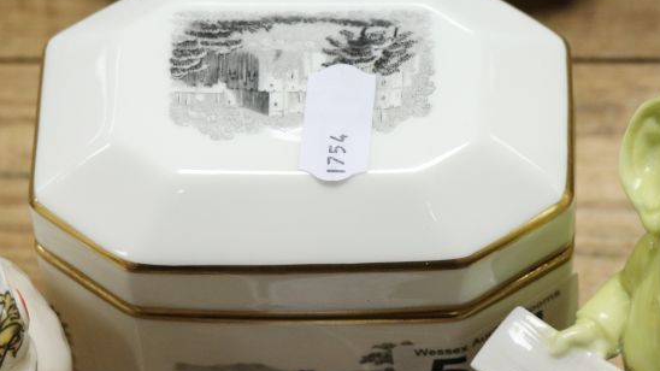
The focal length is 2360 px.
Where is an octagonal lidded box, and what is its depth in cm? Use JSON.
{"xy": [280, 240], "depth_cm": 53.7}
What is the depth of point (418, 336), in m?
0.56
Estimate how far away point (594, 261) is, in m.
0.62
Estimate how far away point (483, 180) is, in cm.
54.1
